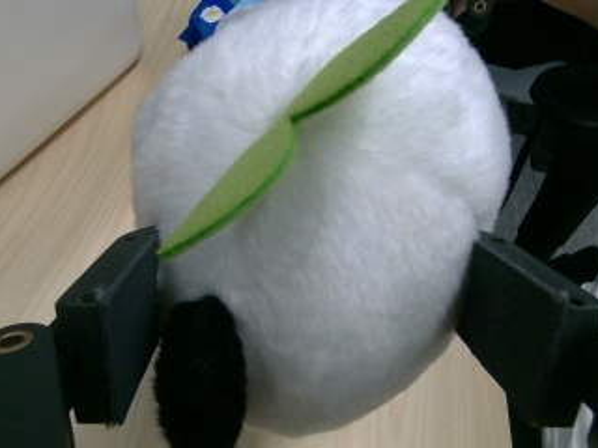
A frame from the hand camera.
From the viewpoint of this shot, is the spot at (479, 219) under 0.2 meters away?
yes

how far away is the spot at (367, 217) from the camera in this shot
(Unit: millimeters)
80

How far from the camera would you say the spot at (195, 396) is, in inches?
2.8

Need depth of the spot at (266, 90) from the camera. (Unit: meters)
0.086

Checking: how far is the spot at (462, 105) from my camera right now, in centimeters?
8.7

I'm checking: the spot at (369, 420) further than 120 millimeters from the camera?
yes

